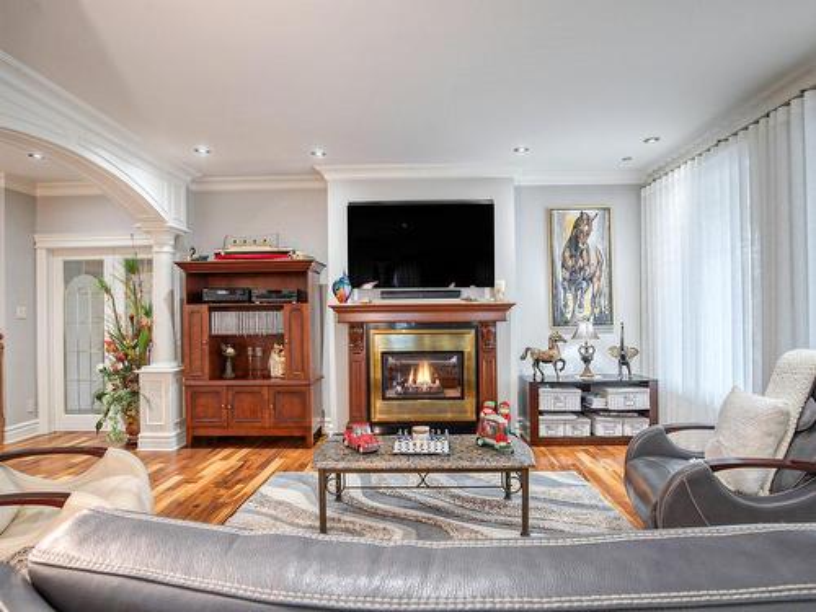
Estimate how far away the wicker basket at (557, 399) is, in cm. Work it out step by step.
Edge pixels: (538, 399), (581, 400)
True size ~ 39.8 cm
Apparent size = sqrt((581 - 538)**2 + (400 - 399)**2) = 43 px
Focal length ~ 490 px
Distance = focal length * true size / apparent size = 490 * 39.8 / 43 = 453.5 cm
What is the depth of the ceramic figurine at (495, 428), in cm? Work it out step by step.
Edge pixels: (494, 401), (494, 448)
True size ~ 27.4 cm
Apparent size = 448 - 401 = 47 px
Distance = focal length * true size / apparent size = 490 * 27.4 / 47 = 285.7 cm
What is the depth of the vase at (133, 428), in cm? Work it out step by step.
Edge pixels: (131, 414), (133, 447)
True size ~ 31.3 cm
Apparent size = sqrt((133 - 131)**2 + (447 - 414)**2) = 33 px
Distance = focal length * true size / apparent size = 490 * 31.3 / 33 = 464.8 cm
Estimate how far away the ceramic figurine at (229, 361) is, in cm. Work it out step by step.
Edge pixels: (228, 343), (230, 378)
True size ~ 34.6 cm
Apparent size = sqrt((230 - 228)**2 + (378 - 343)**2) = 35 px
Distance = focal length * true size / apparent size = 490 * 34.6 / 35 = 484.4 cm
